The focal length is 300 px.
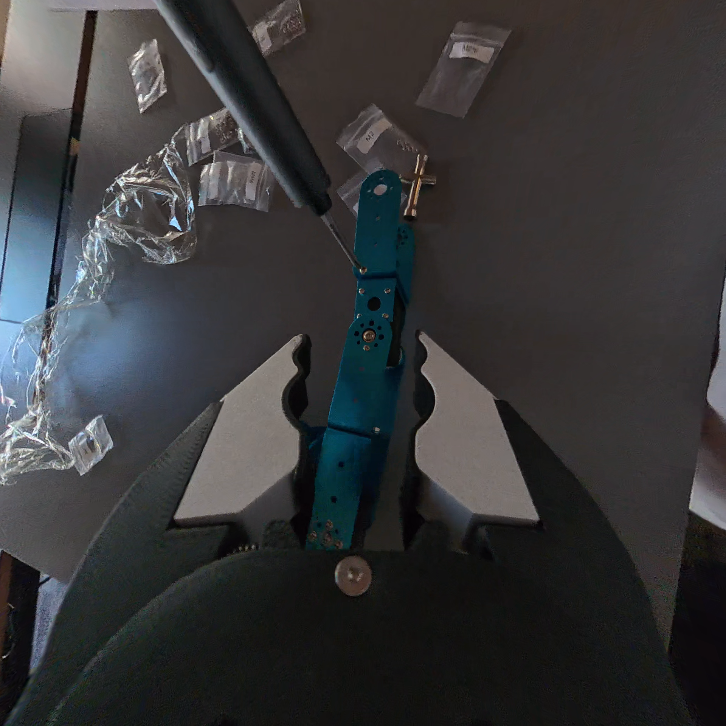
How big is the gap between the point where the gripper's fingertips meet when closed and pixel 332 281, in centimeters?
11.0

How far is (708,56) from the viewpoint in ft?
0.584

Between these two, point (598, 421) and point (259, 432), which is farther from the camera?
point (598, 421)

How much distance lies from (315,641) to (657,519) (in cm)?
23.0

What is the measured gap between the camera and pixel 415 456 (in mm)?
75

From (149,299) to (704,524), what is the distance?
1.326m

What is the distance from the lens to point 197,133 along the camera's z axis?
292 millimetres

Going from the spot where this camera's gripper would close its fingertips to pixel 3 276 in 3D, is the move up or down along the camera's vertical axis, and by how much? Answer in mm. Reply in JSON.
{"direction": "up", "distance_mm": 95}

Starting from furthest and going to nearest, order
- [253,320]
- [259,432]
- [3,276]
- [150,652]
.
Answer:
[3,276]
[253,320]
[259,432]
[150,652]

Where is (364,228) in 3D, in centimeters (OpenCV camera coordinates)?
(0.1, -7.8, 17.7)

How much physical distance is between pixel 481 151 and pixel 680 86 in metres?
0.112

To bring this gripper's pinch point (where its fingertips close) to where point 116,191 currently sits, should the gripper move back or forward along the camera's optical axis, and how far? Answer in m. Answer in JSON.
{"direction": "forward", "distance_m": 0.163}

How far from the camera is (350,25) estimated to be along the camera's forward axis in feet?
0.818

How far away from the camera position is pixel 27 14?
38.7 centimetres

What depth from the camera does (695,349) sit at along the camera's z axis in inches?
6.91

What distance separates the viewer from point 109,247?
32.3 cm

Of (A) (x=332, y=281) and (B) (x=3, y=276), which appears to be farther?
(B) (x=3, y=276)

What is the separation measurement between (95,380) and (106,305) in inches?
3.16

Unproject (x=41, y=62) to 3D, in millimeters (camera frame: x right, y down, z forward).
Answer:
(-395, -369, 374)

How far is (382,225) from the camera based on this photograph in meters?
0.174

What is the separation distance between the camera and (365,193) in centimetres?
18.2

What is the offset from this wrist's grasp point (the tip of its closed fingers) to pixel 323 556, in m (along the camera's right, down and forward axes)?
(-0.006, 0.048, -0.100)

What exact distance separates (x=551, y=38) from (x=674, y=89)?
0.273 ft

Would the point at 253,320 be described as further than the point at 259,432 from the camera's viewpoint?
Yes

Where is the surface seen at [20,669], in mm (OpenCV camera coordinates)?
(-1249, 1119, 1111)

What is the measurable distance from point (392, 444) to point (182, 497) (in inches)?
6.87

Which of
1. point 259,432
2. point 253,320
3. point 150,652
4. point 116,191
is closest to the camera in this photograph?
point 150,652
